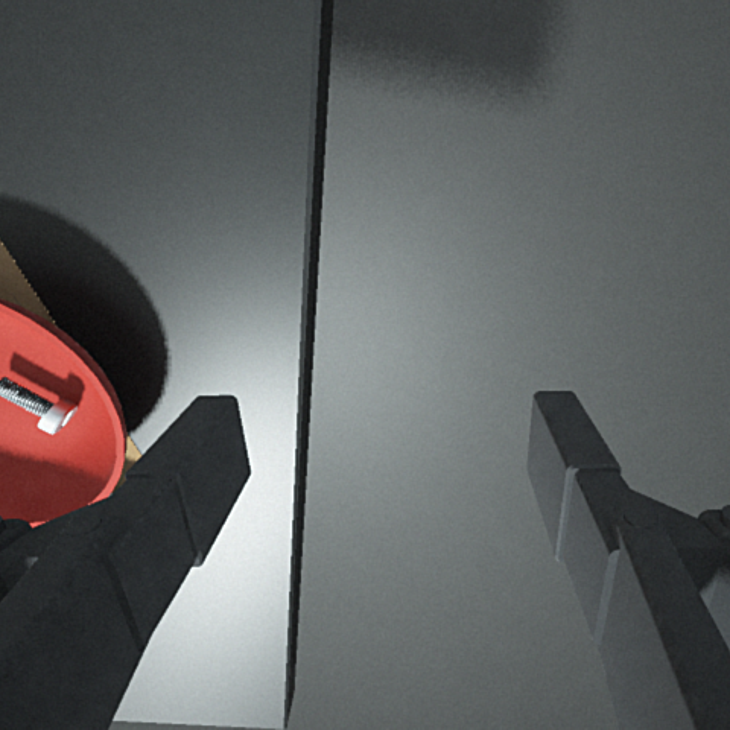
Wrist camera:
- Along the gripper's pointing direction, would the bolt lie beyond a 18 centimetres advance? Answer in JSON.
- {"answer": false}
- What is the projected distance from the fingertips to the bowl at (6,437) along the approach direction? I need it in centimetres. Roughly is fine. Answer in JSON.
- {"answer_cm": 9}
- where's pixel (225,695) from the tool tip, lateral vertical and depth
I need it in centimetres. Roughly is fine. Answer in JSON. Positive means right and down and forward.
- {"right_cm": -13, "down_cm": 27, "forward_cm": 10}
